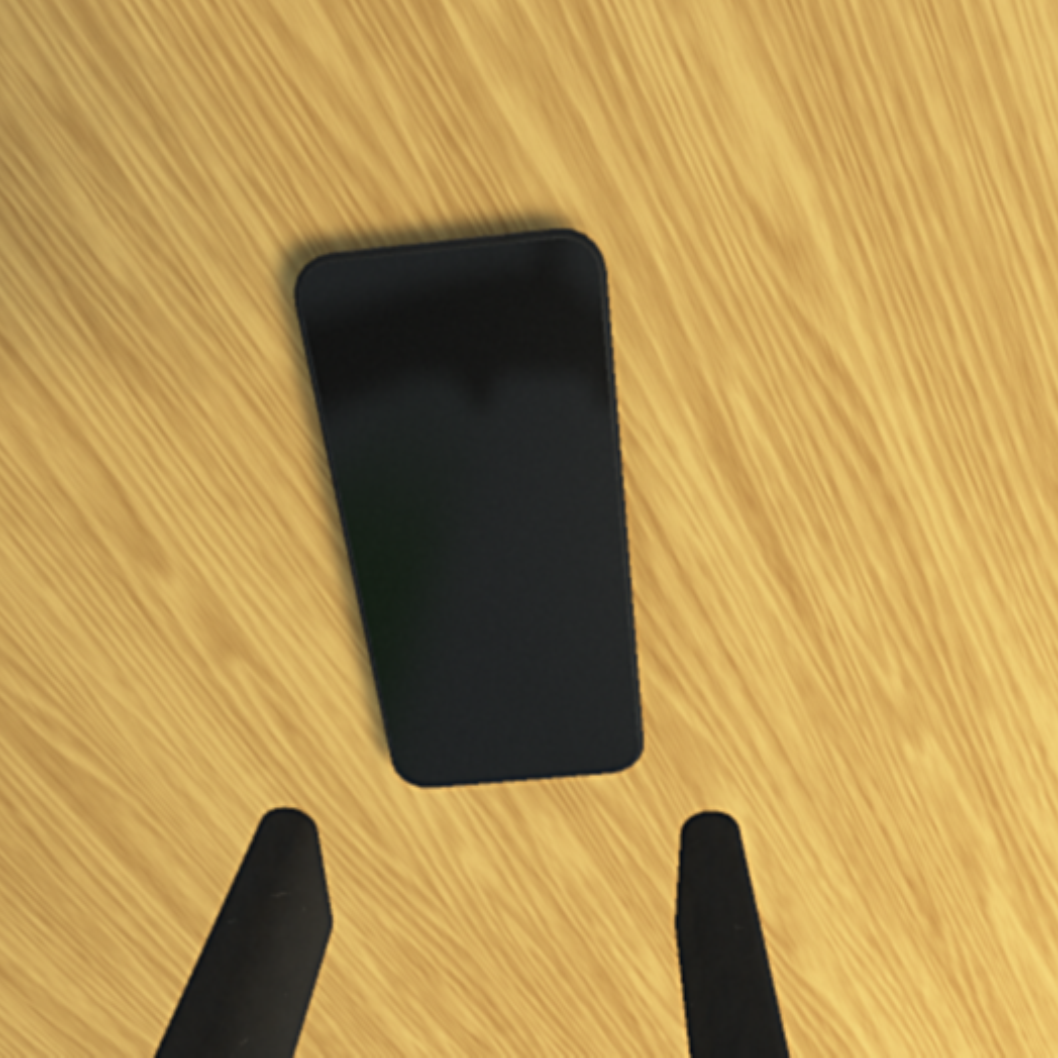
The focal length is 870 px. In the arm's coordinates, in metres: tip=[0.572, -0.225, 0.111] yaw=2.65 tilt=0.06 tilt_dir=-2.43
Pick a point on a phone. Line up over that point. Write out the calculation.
Phone: pixel (481, 499)
Spot straight below the gripper: (532, 499)
Error right in the picture ≈ -0.013 m
Error up in the picture ≈ 0.000 m
Picture right, in the arm's axes = (cos(yaw), sin(yaw)) = (cos(2.65), sin(2.65)) = (-0.882, 0.472)
Picture up, in the arm's axes = (-sin(yaw), cos(yaw)) = (-0.472, -0.882)
Move = error right × picture right + error up × picture up = -0.013 × (-0.882, 0.472) + 0.000 × (-0.472, -0.882) = (0.011, -0.006) m
Target = tip + move = (0.572, -0.225) + (0.011, -0.006) = (0.583, -0.231) m
Distance to move = √(0.011² + (-0.006)²) = 0.013 m
Already lined up (within 0.02 m)? 0.013 < 0.02, so yes
